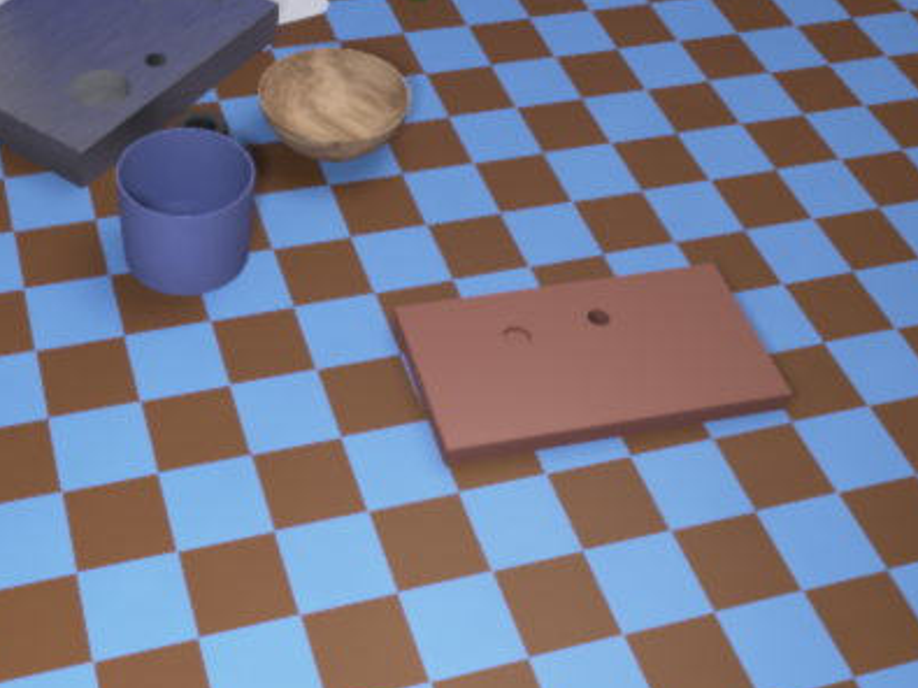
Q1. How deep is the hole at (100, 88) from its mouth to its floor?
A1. 1.0 centimetres

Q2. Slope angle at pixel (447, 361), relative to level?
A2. 0°

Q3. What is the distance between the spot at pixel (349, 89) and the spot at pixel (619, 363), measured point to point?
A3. 23.3 centimetres

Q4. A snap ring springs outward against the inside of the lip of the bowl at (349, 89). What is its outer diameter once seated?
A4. 7.9 centimetres

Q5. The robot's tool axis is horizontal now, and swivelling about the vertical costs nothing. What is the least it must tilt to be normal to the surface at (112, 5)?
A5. 90°

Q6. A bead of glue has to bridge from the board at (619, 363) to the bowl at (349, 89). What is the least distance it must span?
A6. 10.1 centimetres

